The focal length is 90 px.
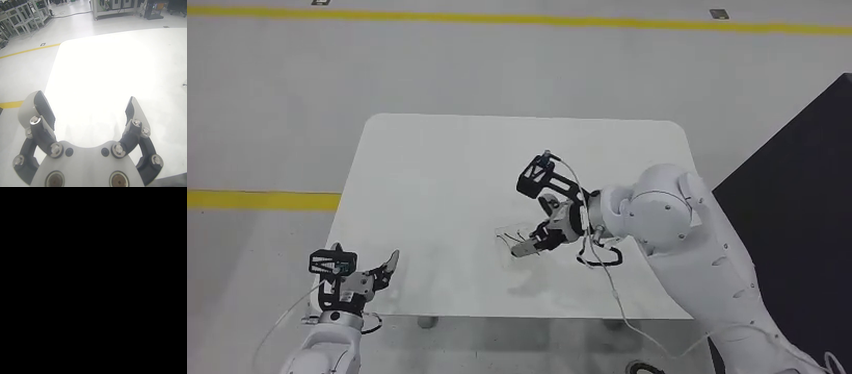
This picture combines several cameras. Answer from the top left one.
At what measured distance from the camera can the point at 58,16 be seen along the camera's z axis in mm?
3337

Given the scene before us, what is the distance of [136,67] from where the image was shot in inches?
11.93

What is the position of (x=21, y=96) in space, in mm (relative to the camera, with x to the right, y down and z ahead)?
(-1108, 51, 1209)

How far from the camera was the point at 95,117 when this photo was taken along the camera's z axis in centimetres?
21.8

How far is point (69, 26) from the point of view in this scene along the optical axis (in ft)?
8.248

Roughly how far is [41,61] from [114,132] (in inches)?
78.05

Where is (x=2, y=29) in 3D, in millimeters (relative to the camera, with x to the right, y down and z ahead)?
(-3214, -2281, 2491)

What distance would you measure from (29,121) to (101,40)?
0.485 meters

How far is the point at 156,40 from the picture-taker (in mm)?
390

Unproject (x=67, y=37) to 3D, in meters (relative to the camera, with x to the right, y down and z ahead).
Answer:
(-0.673, -1.439, 2.097)

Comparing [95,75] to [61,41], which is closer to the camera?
[95,75]

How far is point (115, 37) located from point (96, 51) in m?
0.155

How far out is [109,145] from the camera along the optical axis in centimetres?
6.2

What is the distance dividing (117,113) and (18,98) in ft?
5.115

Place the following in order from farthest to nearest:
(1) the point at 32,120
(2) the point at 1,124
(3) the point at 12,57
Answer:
(3) the point at 12,57
(2) the point at 1,124
(1) the point at 32,120

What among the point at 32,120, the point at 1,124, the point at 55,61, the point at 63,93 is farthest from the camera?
the point at 1,124

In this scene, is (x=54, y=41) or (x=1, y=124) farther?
(x=54, y=41)

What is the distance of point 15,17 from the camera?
2255mm

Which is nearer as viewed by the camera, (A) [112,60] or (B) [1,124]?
(A) [112,60]

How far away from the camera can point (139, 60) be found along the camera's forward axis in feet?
1.065

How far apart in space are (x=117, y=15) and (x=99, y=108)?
3.521 meters

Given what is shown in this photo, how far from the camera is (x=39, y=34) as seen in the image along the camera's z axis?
247.2 centimetres

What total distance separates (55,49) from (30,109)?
2.189 m
